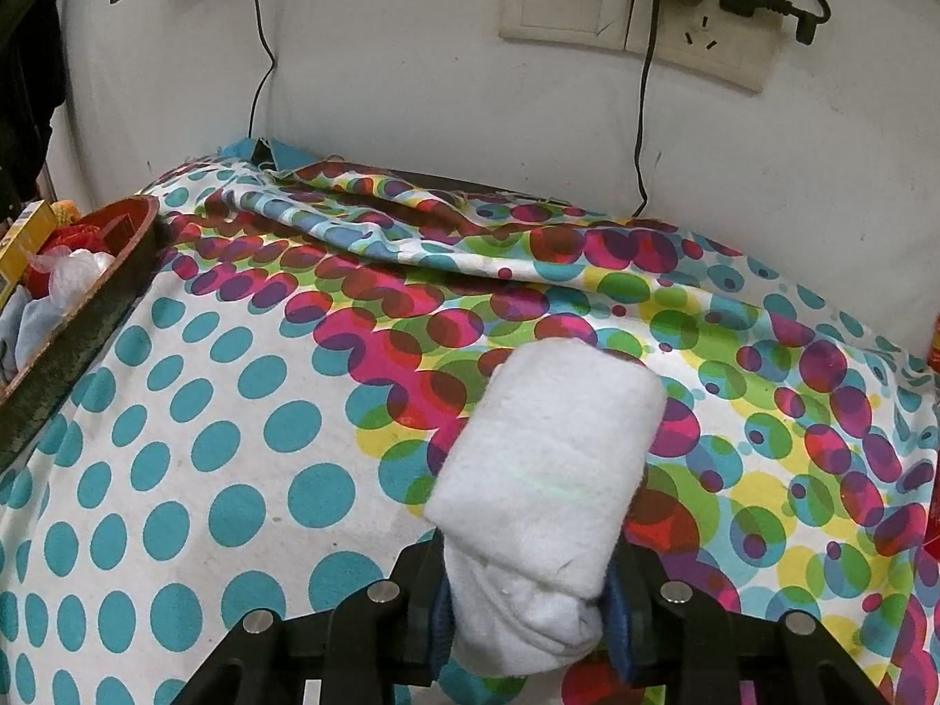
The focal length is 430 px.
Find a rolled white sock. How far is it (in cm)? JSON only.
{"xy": [548, 481], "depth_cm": 8.3}
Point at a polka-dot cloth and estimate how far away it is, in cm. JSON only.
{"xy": [206, 460], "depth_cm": 13.1}
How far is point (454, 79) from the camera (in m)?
0.240
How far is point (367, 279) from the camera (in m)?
0.206
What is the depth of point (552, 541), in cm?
8.1
